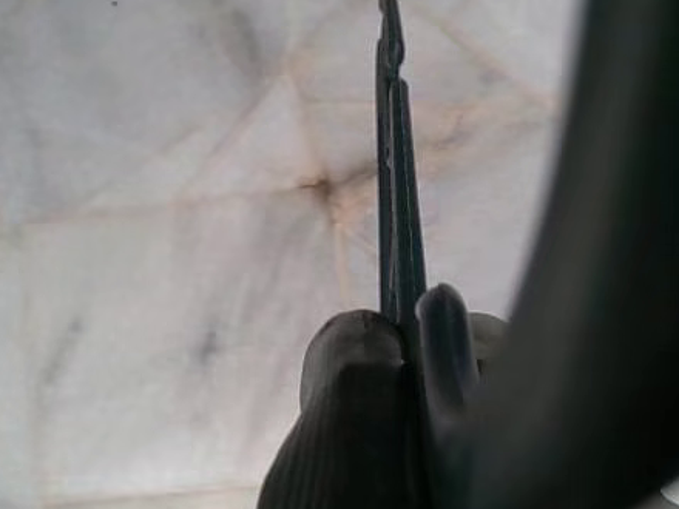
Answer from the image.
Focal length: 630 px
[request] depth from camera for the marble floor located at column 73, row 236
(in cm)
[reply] ~71.8 cm
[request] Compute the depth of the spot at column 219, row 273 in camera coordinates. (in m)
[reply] ~0.687 m
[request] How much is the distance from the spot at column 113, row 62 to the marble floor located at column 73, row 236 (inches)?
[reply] ~8.0 in
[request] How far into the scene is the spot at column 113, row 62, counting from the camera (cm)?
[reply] ~73.9 cm
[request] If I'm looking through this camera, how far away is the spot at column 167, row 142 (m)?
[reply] ~0.715 m
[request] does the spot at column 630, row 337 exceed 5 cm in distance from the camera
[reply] yes
